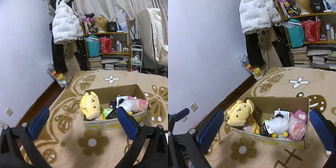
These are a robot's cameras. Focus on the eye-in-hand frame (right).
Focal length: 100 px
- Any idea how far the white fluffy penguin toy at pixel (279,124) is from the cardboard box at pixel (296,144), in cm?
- 8.0 cm
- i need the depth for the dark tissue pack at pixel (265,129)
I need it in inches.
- 11.4 in
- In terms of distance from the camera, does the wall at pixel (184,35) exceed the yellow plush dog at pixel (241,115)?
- Yes
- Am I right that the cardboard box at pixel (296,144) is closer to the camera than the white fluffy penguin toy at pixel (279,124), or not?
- Yes
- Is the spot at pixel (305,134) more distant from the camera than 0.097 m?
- Yes
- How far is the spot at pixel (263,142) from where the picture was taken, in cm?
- 30.9 cm
